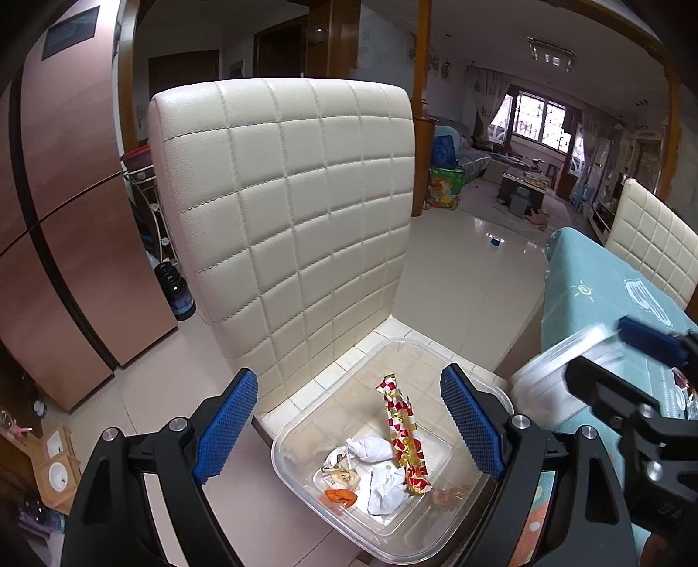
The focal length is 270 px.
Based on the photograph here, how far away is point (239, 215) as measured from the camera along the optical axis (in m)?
0.238

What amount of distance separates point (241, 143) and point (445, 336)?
1183mm

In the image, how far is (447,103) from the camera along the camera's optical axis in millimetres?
3557

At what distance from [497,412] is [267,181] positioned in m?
0.272

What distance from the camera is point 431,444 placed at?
39.7cm

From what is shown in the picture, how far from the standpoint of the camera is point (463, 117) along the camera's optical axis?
4.279 m

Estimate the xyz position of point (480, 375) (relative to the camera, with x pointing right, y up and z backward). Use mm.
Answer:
(285, -172, -518)

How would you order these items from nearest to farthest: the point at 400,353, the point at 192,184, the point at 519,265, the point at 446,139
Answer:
the point at 192,184, the point at 400,353, the point at 519,265, the point at 446,139

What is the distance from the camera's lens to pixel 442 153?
218.2cm

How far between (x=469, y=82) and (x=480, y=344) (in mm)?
5567

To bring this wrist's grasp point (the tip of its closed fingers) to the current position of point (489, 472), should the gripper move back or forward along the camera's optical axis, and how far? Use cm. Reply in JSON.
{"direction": "back", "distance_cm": 7.1}

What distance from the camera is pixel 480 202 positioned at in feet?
8.754

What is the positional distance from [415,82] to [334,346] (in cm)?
207.9

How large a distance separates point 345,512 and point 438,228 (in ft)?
6.815

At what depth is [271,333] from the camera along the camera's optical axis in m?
0.339

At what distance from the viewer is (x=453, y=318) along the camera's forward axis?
1.286 m

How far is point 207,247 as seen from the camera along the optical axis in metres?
0.221

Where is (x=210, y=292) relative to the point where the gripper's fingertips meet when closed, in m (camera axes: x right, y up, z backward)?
(-0.138, 0.039, -0.113)

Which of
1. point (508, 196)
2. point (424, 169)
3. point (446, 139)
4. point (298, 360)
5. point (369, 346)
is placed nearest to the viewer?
point (298, 360)

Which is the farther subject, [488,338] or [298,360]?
[488,338]

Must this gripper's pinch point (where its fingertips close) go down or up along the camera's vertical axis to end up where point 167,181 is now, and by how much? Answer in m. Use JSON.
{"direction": "up", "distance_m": 0.132}

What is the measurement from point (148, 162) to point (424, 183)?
1.955 meters

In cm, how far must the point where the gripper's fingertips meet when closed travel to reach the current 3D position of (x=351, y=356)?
42.9

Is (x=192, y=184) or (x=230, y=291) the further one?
(x=230, y=291)

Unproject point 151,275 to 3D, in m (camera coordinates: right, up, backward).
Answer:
(-0.826, 0.087, -0.893)

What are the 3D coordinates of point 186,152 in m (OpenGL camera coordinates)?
(-0.136, 0.120, -0.171)

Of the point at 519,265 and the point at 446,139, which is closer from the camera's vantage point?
the point at 519,265
